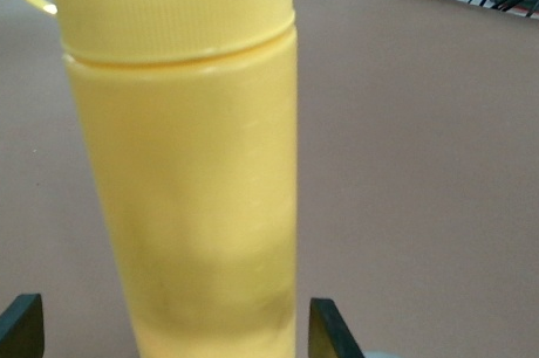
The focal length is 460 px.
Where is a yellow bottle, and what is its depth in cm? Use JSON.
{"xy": [175, 15], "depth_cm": 9.2}
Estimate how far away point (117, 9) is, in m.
0.093
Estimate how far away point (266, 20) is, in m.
0.100
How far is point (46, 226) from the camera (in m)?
0.283
